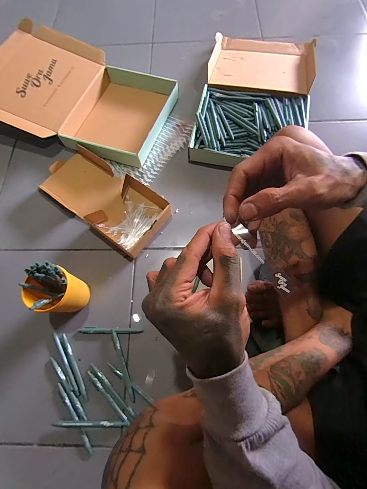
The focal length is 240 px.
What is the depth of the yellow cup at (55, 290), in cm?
50.4
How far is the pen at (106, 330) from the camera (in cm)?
53.0
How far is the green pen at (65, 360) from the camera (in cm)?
50.8
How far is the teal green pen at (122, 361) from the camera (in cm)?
50.3
